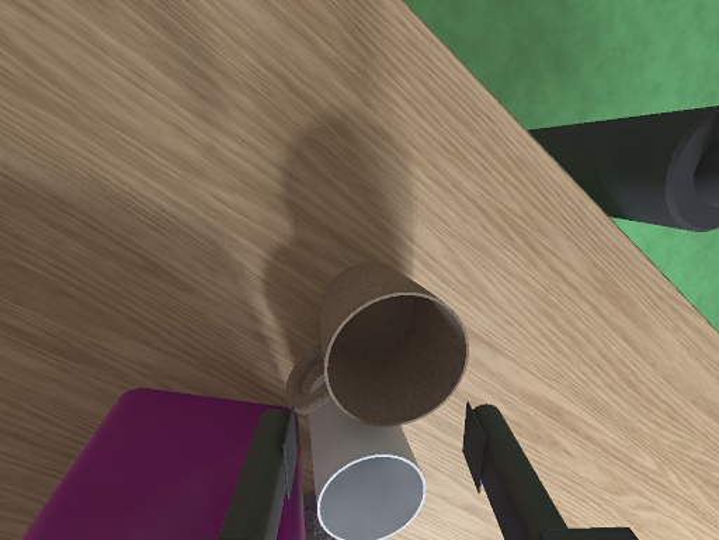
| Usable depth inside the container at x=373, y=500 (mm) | 83 |
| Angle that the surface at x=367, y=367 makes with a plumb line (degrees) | 5 |
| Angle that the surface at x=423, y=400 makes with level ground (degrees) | 88 |
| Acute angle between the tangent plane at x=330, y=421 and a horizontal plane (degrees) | 90 |
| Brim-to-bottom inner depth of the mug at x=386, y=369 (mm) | 70 |
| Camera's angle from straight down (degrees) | 20 |
